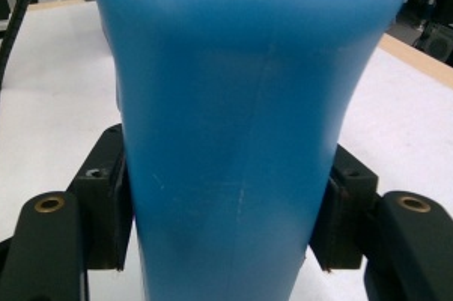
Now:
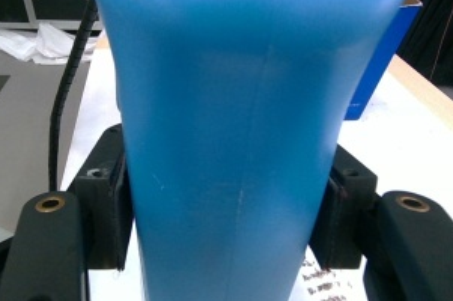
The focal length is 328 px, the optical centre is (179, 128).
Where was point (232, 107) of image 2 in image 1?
moved
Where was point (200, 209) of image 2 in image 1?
moved
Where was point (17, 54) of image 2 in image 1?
out of view
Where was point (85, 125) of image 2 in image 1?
[12, 73]
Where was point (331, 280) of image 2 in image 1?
hidden
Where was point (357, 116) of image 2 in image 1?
hidden
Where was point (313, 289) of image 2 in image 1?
hidden
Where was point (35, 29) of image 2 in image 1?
out of view
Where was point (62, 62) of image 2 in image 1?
out of view
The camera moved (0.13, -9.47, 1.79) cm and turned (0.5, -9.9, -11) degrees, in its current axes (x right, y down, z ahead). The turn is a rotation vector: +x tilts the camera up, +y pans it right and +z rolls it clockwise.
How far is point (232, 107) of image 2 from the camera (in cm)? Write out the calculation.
Match in image 1: it moved, so can't triangulate
Depth by eye ≈ 5.2 cm
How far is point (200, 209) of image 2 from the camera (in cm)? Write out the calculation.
Match in image 1: it moved, so can't triangulate
Depth by eye ≈ 6.6 cm
